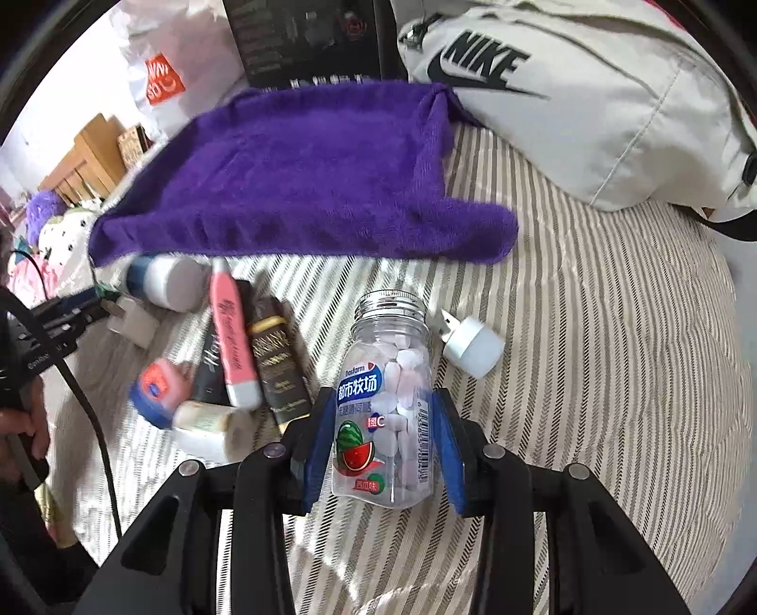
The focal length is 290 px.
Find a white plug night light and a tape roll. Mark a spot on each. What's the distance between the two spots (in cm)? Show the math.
White plug night light: at (473, 346), depth ≈ 11.9 cm
Tape roll: at (208, 426), depth ≈ 10.2 cm
Difference in the image plane ≈ 11.8 cm
Depth difference = 11.9 - 10.2 = 1.7 cm
Distance = √(difference in the image plane² + depth difference²) = √(11.8² + 1.7²) = 11.9 cm
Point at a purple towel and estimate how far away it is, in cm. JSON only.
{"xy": [303, 175], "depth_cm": 20.3}
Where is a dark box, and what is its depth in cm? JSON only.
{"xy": [279, 364], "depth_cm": 13.4}
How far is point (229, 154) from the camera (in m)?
0.240
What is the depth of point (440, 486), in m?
0.112
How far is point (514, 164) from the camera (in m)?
0.202
